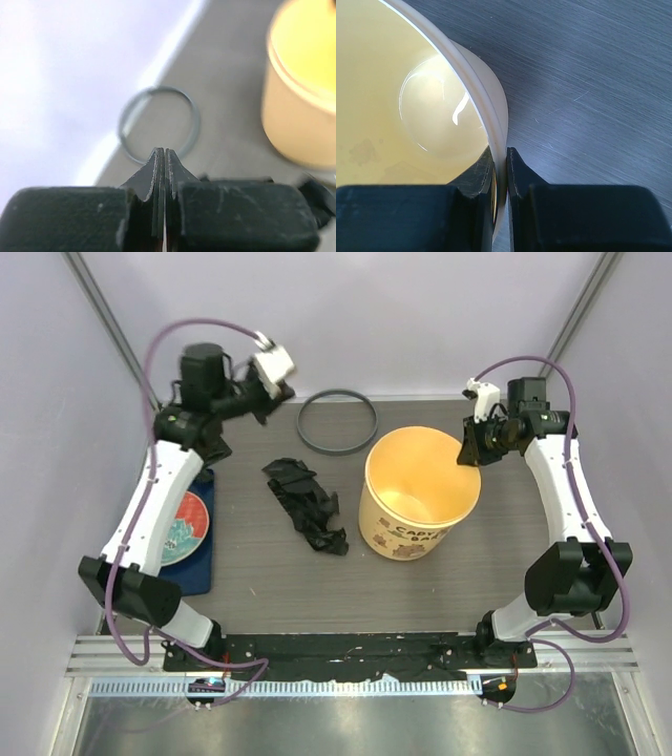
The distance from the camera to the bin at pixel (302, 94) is 25cm.
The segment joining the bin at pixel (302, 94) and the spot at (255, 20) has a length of 47cm.
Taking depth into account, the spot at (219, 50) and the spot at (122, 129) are 38cm apart.
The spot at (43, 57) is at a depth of 41cm.
